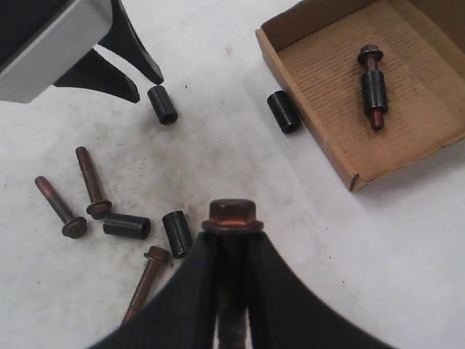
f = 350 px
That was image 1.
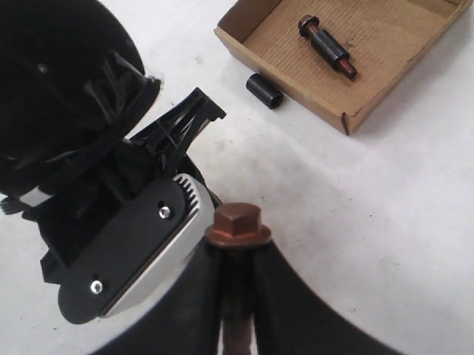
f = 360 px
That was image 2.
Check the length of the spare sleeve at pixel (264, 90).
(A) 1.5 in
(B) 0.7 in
(A)
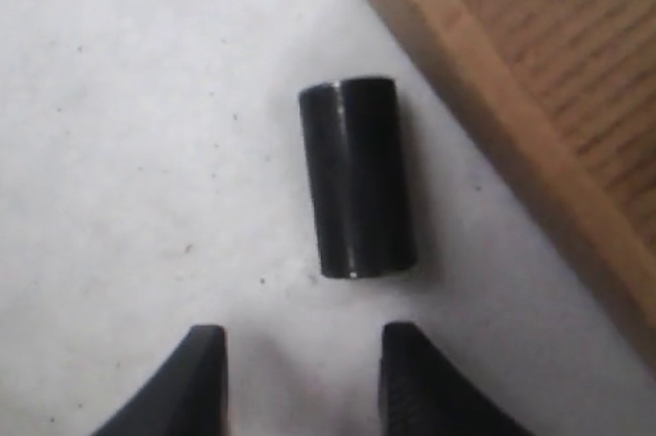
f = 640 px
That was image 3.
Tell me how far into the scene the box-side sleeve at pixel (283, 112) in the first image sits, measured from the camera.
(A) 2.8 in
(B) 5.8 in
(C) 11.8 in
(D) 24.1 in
(C)
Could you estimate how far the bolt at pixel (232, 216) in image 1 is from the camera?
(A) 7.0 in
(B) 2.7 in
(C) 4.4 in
(C)
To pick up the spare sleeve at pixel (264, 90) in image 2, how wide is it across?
0.7 in.
